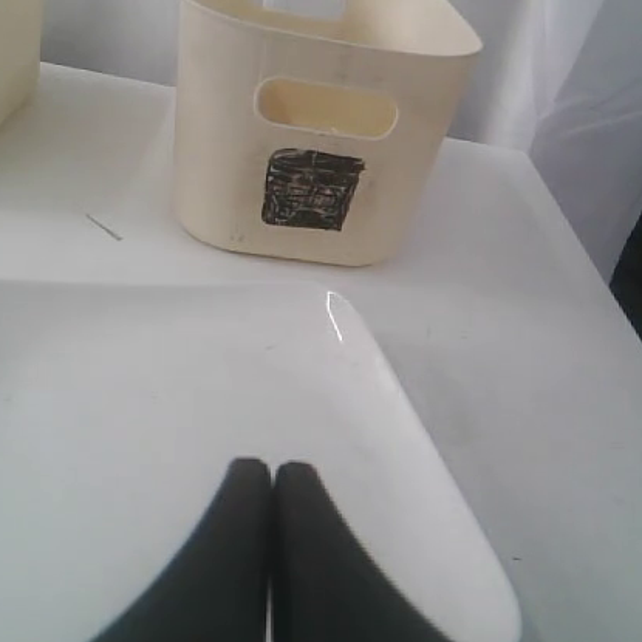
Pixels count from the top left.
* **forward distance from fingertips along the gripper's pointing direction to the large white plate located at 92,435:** 20.4 cm
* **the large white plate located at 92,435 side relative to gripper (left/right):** left
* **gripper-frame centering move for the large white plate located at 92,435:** left by 7.9 cm, down by 10.3 cm
